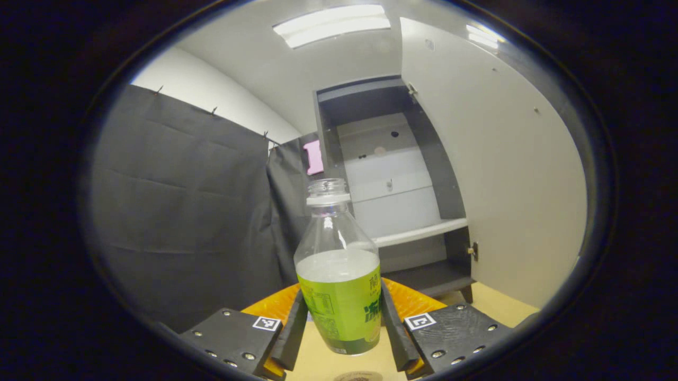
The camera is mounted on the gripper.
The range from the camera to point (279, 124) is 239 centimeters.
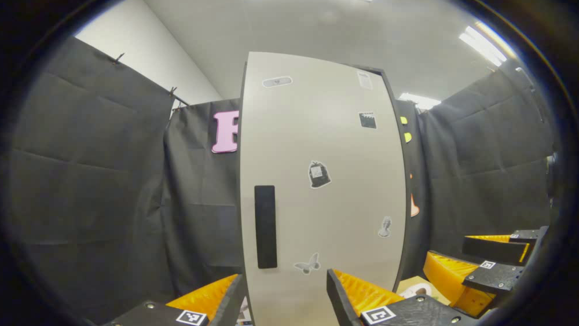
The range from the camera to point (342, 187) is 37 centimeters.
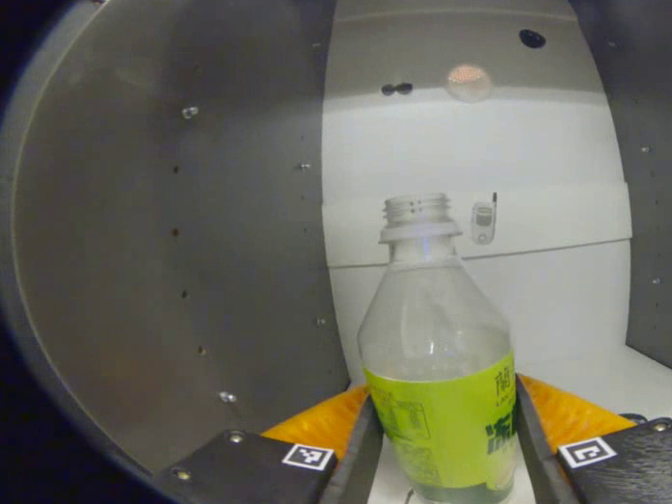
The range from the camera to the cabinet at pixel (208, 232) is 17 centimeters.
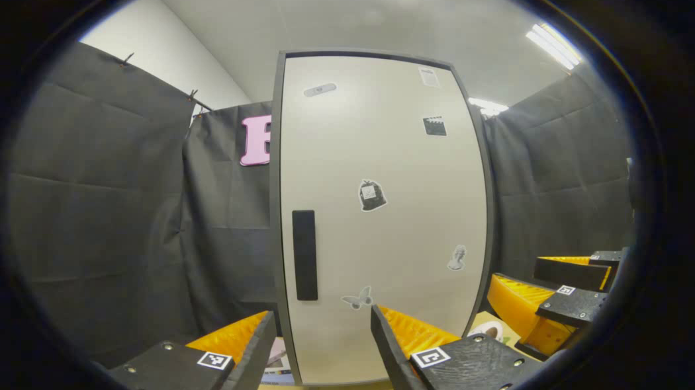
The range from the camera to point (455, 193) is 35 centimeters.
